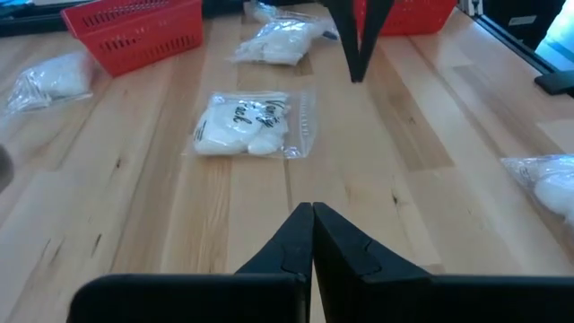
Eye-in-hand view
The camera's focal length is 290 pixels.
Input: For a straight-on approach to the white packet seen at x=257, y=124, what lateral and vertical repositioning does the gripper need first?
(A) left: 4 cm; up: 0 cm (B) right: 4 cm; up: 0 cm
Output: (A)
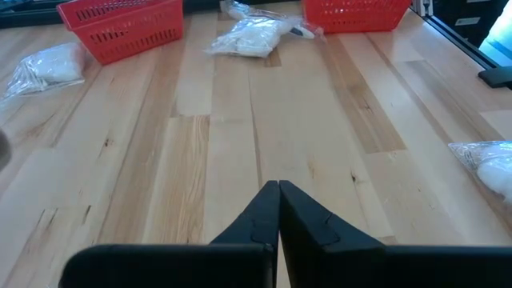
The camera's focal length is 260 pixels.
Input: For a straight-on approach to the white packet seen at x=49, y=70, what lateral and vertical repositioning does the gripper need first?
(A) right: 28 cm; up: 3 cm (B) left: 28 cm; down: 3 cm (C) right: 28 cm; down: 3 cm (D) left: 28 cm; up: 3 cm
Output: (D)
